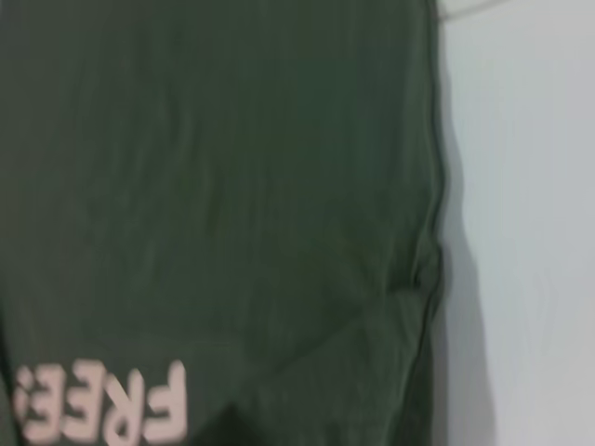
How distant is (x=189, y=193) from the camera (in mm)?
410

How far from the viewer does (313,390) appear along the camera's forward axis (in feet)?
1.014

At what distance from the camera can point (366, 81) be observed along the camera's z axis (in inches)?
14.11

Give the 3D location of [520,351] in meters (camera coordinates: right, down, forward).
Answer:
(0.102, 0.059, 0.268)

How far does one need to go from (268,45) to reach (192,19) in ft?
0.311

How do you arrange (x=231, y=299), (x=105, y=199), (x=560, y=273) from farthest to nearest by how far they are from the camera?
(x=105, y=199), (x=231, y=299), (x=560, y=273)

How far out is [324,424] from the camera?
300 millimetres

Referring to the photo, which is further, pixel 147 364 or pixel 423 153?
pixel 147 364

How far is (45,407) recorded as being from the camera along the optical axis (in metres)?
0.419

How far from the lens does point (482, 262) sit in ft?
0.948

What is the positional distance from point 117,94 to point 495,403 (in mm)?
393

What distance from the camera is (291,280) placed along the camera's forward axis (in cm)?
34.0

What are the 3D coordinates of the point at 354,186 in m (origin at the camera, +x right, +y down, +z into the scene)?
(0.031, -0.024, 0.338)

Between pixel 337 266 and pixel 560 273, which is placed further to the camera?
pixel 337 266

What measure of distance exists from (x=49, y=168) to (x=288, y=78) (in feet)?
0.829

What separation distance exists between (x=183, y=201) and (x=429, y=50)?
198 mm

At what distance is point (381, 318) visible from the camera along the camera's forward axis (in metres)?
0.299

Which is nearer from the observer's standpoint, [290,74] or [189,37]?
[290,74]

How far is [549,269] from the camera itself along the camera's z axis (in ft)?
0.892

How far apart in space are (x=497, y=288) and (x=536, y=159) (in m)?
0.070

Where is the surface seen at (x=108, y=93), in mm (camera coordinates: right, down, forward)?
(-172, -117, 501)

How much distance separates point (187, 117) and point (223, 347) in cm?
18.5

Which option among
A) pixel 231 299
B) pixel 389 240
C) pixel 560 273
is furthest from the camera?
pixel 231 299
